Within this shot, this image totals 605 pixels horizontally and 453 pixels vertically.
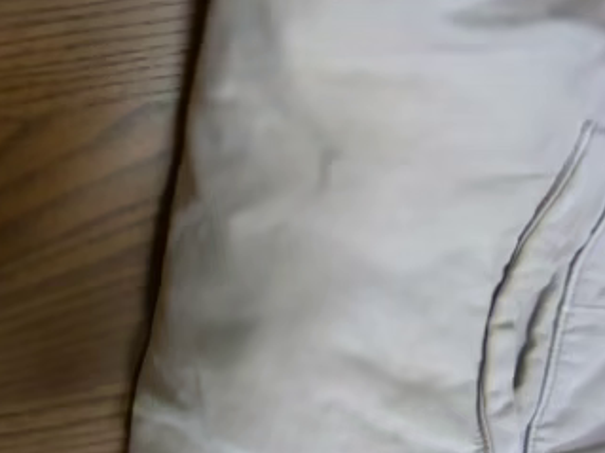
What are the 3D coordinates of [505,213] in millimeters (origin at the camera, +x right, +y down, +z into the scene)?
(90, -5, 293)

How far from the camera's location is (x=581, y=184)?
0.980 ft

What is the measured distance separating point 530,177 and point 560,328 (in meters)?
0.08

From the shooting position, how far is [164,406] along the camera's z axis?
0.860ft

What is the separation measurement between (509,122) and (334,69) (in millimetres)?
83

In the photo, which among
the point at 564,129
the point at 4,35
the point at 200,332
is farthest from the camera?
the point at 564,129

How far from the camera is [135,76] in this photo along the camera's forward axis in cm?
24.3

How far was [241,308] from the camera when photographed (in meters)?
0.26

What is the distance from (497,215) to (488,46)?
7.3cm

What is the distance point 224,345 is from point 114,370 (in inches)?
2.03

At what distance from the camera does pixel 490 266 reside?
29.6cm

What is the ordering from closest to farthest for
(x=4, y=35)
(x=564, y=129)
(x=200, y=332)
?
(x=4, y=35) → (x=200, y=332) → (x=564, y=129)

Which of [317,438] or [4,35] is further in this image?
[317,438]

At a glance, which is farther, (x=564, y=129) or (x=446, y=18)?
(x=564, y=129)

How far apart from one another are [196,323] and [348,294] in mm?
68

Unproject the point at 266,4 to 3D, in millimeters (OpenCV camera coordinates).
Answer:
(-15, -85, 241)

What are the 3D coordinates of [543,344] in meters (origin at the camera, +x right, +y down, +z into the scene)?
(0.113, 0.057, 0.308)

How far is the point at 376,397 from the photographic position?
0.932 feet

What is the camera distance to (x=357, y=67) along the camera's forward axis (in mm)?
258

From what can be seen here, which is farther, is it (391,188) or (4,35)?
(391,188)

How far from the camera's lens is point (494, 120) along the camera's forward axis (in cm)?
28.1

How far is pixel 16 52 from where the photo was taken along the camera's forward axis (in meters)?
0.23

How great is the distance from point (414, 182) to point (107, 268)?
0.450ft
